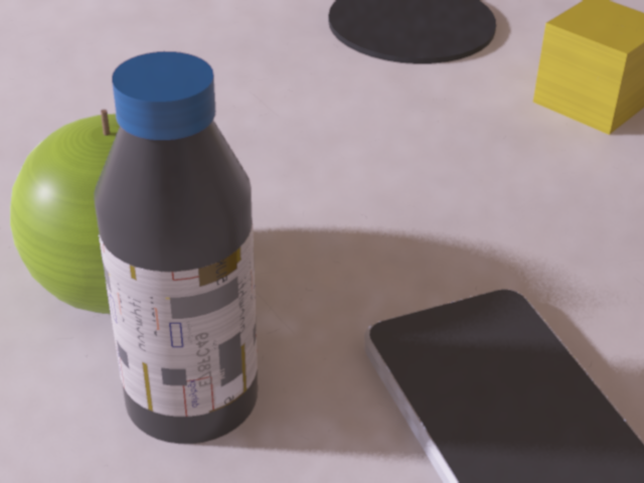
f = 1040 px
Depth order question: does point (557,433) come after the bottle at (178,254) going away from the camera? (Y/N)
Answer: Y
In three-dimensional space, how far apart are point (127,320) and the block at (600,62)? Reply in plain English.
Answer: The distance separating point (127,320) and the block at (600,62) is roughly 297 mm.
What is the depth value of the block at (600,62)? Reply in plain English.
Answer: Looking through the camera, the block at (600,62) is about 525 mm away.
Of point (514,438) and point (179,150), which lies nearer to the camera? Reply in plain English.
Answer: Checking point (514,438) against point (179,150), the one with less depth is point (179,150).
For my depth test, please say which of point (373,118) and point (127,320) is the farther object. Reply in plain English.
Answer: Between point (373,118) and point (127,320), the one lying at greater depth is point (373,118).
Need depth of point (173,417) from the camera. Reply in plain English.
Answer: Measured from the camera, point (173,417) is 367 mm away.
